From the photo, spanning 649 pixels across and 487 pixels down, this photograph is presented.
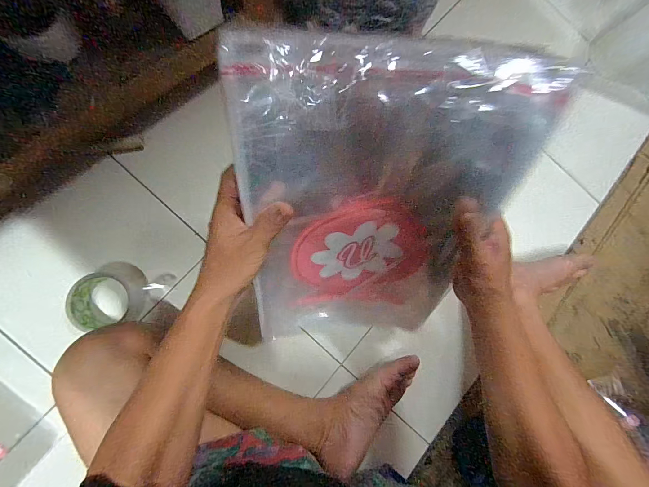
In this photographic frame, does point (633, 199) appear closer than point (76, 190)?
No

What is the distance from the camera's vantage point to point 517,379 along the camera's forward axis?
0.326 metres

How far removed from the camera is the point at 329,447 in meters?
0.453

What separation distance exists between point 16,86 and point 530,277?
782 mm

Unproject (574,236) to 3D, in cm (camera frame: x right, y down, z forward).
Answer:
(51.2, -1.3, 62.5)

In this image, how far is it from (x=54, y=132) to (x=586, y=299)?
95.5 centimetres

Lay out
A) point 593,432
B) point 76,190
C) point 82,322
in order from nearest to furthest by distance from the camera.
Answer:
1. point 593,432
2. point 82,322
3. point 76,190

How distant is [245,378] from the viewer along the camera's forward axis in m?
0.449

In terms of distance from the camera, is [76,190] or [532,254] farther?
[532,254]

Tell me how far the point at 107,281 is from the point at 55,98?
0.274 m

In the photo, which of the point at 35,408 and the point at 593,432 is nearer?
the point at 593,432

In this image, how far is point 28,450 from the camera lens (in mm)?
460

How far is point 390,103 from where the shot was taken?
0.241 metres

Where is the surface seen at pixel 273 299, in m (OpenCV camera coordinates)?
(-0.067, 0.074, 0.402)

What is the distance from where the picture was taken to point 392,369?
1.574 ft

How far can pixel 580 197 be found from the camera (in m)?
0.631

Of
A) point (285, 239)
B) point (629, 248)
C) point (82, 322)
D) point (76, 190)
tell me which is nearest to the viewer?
point (285, 239)

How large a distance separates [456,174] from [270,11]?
1.405ft

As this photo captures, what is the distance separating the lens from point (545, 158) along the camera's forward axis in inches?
24.90

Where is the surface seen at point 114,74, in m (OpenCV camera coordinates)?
(-0.314, -0.253, 0.455)

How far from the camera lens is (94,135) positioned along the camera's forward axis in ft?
1.564

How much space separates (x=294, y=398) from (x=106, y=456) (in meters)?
0.263

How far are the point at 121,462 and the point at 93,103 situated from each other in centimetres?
47.6
